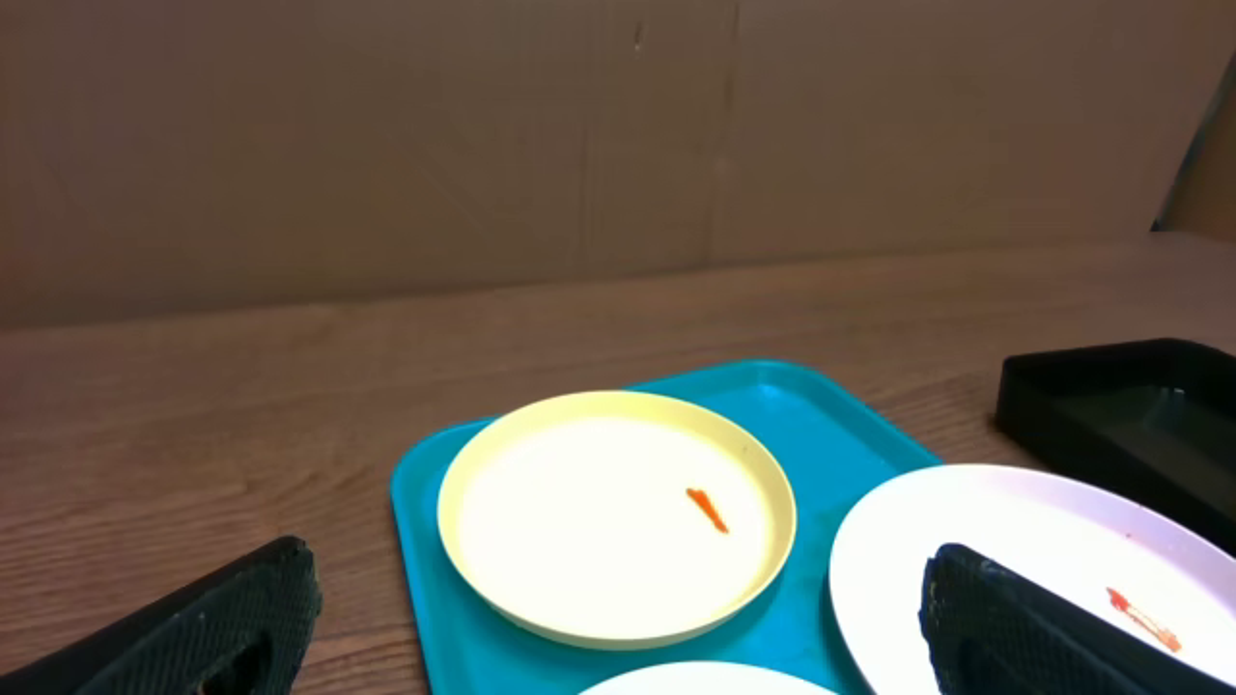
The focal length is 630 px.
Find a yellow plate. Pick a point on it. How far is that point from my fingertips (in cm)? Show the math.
Where the fingertips would meet: at (613, 571), depth ≈ 9.5 cm
Yellow plate: at (617, 512), depth ≈ 34.2 cm
Forward = object depth − fingertip depth = 34.2 − 9.5 = 24.7 cm
Right of the fingertips ≈ -0.1 cm
Down from the fingertips ≈ 5.5 cm
Distance = √(forward² + right² + down²) = √(24.7² + (-0.1)² + 5.5²) = 25.3 cm
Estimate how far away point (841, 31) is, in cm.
59.6
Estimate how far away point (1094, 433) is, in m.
0.36
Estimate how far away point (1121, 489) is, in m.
0.35
